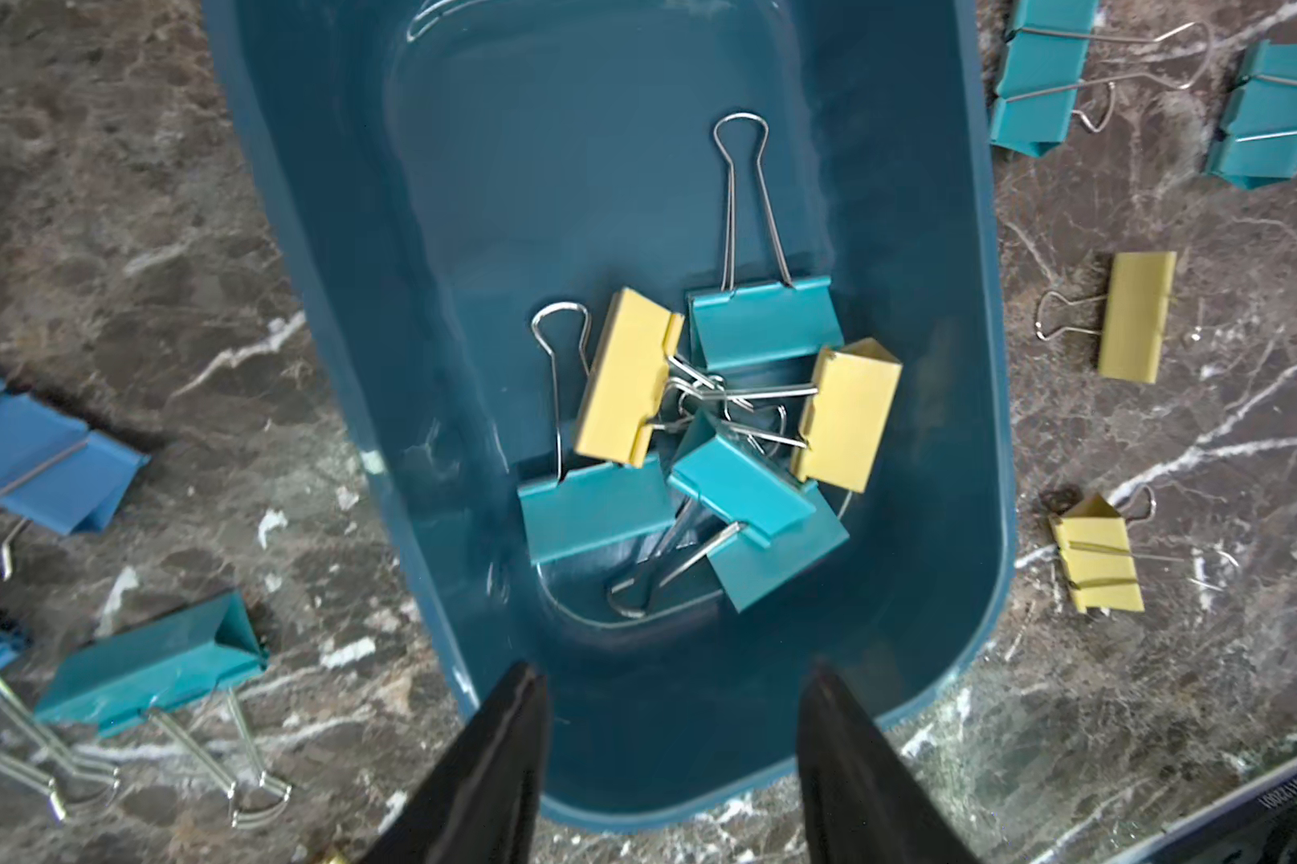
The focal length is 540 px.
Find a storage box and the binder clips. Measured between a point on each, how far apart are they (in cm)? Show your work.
Storage box: at (293, 194), depth ≈ 10.8 cm
Binder clips: at (626, 379), depth ≈ 17.2 cm
Offset in the image plane ≈ 7.0 cm
Depth offset = 17.2 − 10.8 = 6.4 cm
Total distance = √(offset in the image plane² + depth offset²) = √(7.0² + 6.4²) = 9.5 cm
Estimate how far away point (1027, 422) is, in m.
0.239
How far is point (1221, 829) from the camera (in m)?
0.323
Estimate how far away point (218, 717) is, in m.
0.186
